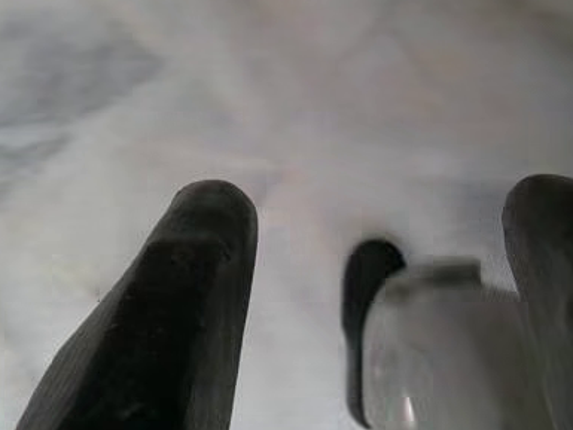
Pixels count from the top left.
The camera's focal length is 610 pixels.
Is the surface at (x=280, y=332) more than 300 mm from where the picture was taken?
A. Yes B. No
A
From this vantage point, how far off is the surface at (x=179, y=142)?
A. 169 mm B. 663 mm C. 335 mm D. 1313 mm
B
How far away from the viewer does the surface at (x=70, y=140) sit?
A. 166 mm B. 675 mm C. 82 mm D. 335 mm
B
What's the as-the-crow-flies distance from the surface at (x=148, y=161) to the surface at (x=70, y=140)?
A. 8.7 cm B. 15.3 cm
A
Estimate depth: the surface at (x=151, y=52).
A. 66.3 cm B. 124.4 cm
A
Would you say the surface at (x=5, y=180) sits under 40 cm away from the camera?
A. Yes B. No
B
